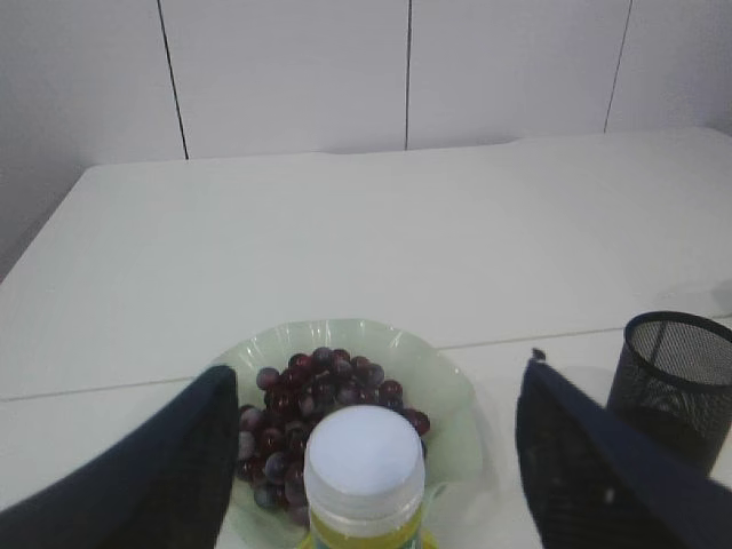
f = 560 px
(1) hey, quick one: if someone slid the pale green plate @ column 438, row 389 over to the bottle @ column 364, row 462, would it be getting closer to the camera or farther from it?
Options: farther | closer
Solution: closer
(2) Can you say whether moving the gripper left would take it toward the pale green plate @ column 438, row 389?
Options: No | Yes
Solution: No
